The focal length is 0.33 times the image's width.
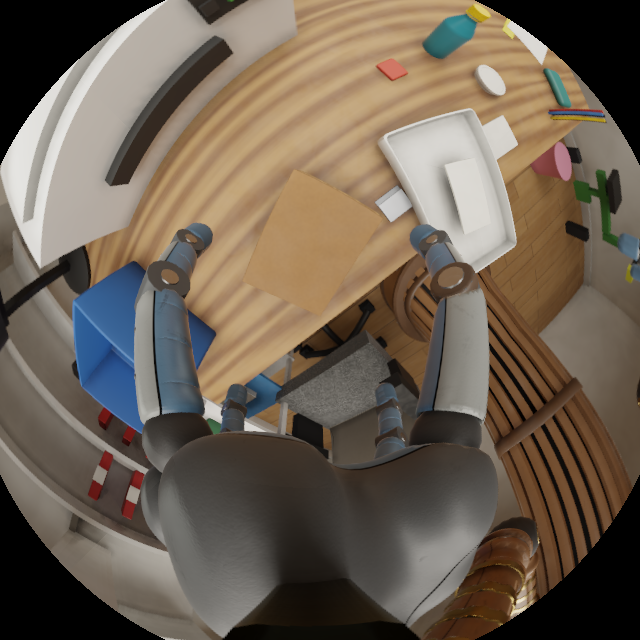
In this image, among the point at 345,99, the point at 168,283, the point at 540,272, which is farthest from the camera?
the point at 540,272

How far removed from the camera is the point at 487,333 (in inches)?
2.34

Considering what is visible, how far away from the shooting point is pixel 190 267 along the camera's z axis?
90 millimetres

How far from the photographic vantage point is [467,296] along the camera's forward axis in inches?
2.59

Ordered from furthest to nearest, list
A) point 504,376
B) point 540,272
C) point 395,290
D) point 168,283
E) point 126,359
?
1. point 540,272
2. point 395,290
3. point 504,376
4. point 126,359
5. point 168,283

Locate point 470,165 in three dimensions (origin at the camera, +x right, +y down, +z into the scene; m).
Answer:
(0.235, -0.241, 0.213)

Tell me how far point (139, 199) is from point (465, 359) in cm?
49.7

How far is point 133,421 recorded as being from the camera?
1.305ft

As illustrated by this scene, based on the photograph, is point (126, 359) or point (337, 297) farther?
point (126, 359)

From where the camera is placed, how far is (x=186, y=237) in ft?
0.32

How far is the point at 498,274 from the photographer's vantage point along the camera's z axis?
44.58 inches

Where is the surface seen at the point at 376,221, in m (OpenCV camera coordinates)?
(0.067, -0.116, 0.228)

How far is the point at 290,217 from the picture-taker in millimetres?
225

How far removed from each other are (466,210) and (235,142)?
37.9cm

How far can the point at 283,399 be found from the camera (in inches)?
36.27

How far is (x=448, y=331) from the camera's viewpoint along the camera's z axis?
0.06 m

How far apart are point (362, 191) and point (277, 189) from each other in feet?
0.43

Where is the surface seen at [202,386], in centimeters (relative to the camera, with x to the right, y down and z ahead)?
(-33.7, 19.1, 53.2)

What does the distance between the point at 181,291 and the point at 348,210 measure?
20.7 centimetres

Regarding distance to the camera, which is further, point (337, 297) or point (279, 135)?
point (337, 297)

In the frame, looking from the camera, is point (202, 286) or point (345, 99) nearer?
point (345, 99)

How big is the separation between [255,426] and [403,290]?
2.738 feet

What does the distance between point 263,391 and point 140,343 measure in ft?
3.30
